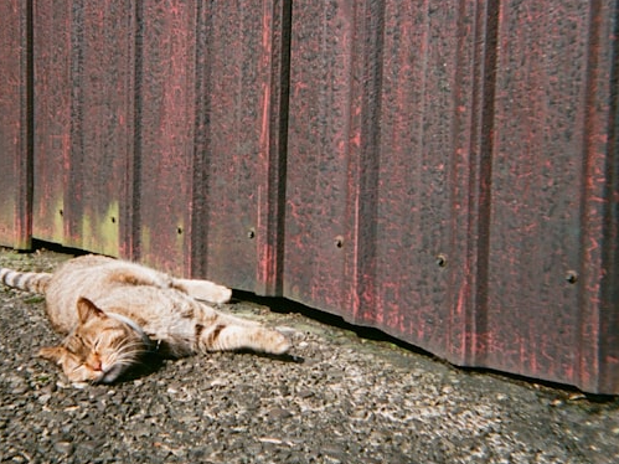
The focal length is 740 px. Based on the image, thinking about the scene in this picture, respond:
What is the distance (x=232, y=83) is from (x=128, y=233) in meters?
1.02

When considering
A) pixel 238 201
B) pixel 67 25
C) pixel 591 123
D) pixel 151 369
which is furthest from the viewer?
pixel 67 25

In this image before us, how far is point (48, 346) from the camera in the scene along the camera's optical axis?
2853 millimetres

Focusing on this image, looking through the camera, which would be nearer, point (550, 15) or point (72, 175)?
point (550, 15)

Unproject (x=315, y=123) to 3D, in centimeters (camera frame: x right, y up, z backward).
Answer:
(2, 43, -295)

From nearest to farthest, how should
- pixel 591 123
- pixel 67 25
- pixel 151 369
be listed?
pixel 591 123 < pixel 151 369 < pixel 67 25

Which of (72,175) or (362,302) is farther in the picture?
(72,175)

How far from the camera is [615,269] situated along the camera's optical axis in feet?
7.56

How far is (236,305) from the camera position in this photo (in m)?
3.29

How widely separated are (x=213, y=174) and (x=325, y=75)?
73cm

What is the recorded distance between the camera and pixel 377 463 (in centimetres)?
203

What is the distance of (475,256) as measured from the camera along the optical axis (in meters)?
2.54

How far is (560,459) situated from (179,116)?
2.15 metres

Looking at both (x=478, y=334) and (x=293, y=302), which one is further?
(x=293, y=302)

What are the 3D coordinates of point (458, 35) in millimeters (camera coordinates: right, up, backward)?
(488, 656, -2514)

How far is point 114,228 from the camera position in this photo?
3766mm

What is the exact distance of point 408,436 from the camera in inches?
85.6

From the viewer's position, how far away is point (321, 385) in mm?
2493

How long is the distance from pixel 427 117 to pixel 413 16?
1.18 ft

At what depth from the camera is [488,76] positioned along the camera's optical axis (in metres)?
2.48

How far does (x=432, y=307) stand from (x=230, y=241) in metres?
1.02

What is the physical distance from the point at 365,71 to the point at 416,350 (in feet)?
3.44

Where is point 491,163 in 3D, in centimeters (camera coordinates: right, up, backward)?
(59, 23, -250)
